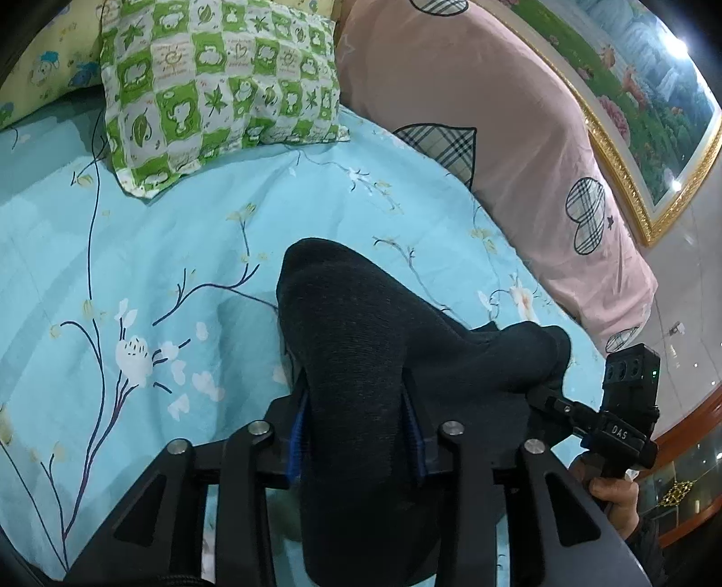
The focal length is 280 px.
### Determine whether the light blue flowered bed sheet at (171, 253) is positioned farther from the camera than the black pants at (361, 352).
Yes

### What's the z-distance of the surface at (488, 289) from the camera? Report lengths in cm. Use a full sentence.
The z-distance from the camera to the surface at (488, 289) is 42.4 cm.

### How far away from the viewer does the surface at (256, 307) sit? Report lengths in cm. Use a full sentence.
In this image, the depth of the surface at (256, 307) is roughly 18.0 cm.

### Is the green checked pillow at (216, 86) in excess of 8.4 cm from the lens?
Yes

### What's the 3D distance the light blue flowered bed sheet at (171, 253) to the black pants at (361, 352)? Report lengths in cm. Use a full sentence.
The distance from the light blue flowered bed sheet at (171, 253) to the black pants at (361, 352) is 14.9 cm.

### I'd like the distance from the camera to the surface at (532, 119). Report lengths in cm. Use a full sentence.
The surface at (532, 119) lies at roughly 39.3 cm from the camera.

